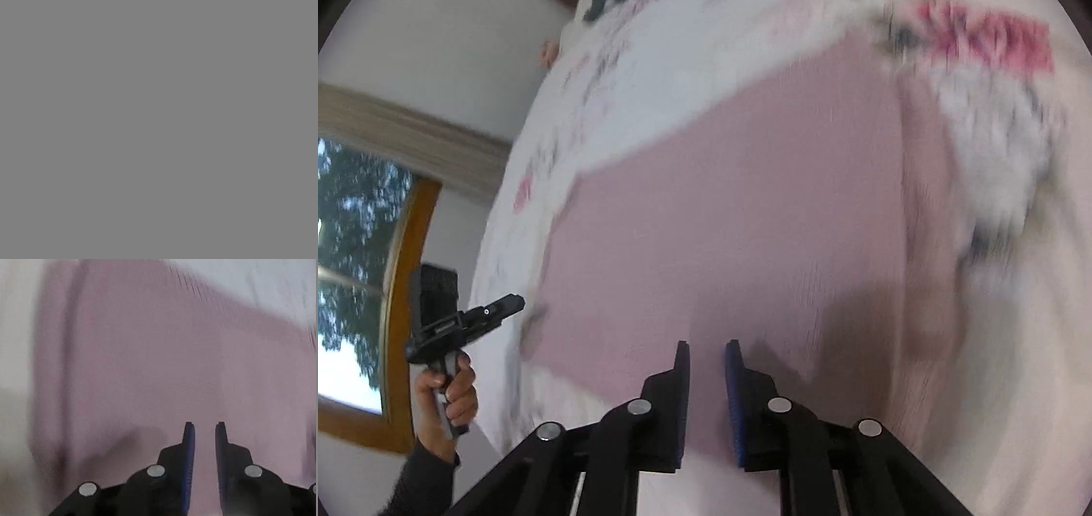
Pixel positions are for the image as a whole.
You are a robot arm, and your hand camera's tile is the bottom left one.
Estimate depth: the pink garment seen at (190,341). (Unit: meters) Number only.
0.225
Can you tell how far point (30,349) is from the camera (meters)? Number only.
0.144
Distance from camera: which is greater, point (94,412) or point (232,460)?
point (94,412)
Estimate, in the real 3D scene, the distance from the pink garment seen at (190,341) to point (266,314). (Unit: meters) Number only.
0.187
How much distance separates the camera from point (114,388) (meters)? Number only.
0.173
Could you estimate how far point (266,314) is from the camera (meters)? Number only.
0.321
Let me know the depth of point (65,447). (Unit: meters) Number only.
0.145
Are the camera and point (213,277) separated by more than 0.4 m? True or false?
false
